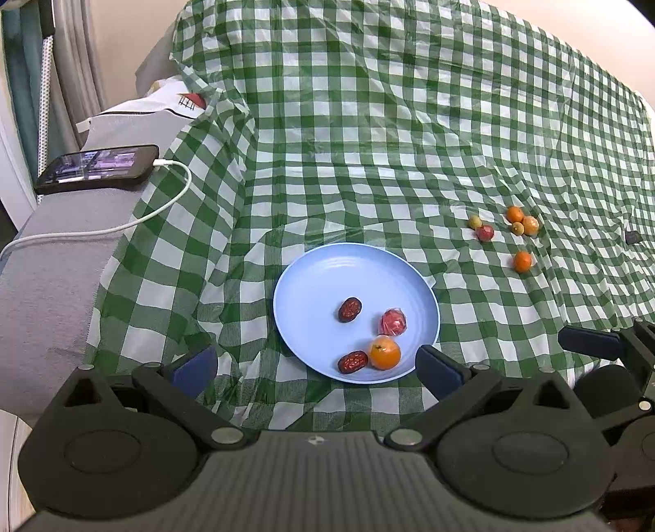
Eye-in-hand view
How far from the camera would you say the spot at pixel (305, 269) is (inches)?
approximately 15.5 in
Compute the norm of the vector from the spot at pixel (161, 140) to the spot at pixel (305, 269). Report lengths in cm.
approximately 27.1 cm
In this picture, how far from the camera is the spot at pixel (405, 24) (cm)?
approximately 48.9 cm
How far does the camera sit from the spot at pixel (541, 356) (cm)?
approximately 32.8 cm
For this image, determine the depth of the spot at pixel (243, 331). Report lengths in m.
approximately 0.344 m
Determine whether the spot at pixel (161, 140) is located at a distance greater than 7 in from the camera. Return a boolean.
true
